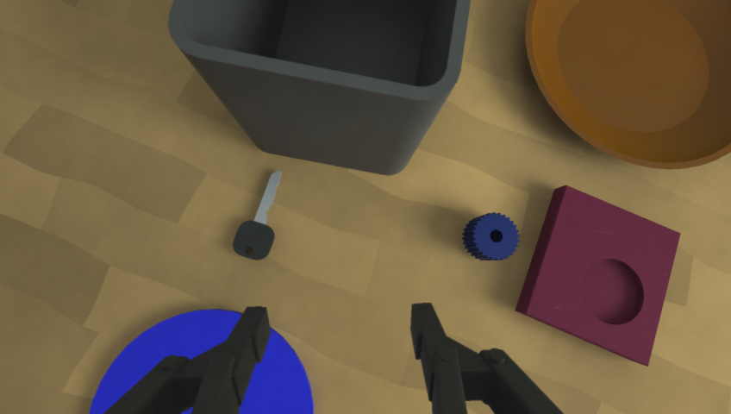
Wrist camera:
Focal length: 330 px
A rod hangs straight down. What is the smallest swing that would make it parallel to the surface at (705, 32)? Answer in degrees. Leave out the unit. 69
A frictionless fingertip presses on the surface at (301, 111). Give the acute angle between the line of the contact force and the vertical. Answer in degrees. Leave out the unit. 90
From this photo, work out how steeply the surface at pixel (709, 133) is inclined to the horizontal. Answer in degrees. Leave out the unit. 25
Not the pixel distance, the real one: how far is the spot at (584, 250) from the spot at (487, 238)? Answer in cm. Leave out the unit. 5.4
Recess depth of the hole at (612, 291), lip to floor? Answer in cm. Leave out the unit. 0.4
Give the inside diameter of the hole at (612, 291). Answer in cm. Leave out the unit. 3.3
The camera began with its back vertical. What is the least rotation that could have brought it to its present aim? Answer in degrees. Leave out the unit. 80
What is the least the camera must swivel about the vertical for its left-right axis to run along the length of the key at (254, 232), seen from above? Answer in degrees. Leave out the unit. 73
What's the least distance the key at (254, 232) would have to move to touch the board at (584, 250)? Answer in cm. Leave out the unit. 13.4
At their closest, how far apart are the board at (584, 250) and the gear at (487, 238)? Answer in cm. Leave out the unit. 1.6
